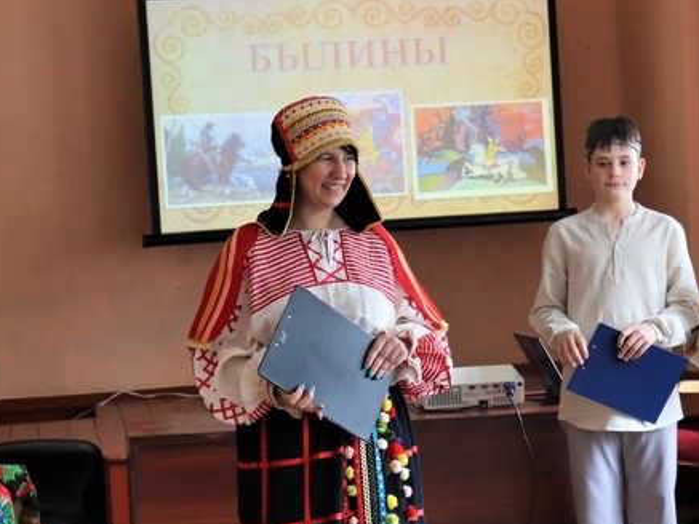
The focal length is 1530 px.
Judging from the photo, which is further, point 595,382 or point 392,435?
point 595,382

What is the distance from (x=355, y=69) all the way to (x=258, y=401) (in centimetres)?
422

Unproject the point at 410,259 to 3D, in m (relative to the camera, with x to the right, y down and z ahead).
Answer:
(0.30, -0.01, 7.57)

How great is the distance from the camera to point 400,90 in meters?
7.30

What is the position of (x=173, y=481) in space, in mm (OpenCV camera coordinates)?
(-533, 667, 4643)

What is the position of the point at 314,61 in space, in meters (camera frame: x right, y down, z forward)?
(-0.16, -0.94, 7.24)

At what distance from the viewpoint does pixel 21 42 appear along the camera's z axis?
7.33 meters

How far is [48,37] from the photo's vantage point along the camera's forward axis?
7.35 m

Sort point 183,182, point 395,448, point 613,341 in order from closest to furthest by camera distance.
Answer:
1. point 395,448
2. point 613,341
3. point 183,182

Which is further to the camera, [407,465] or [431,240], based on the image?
[431,240]

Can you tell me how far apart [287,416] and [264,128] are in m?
4.05

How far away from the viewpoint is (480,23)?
24.1ft

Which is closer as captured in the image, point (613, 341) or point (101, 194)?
point (613, 341)

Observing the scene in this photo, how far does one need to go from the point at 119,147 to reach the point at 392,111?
1.32 m

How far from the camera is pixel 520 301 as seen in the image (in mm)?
7699

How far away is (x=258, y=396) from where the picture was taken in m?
3.25

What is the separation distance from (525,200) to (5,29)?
2586 mm

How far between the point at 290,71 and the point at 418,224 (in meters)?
0.94

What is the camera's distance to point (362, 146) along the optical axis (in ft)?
23.4

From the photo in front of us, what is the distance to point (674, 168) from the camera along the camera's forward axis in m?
7.04

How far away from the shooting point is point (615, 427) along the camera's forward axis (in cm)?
437

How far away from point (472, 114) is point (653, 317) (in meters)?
3.09

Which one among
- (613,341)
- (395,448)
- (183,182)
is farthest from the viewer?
(183,182)
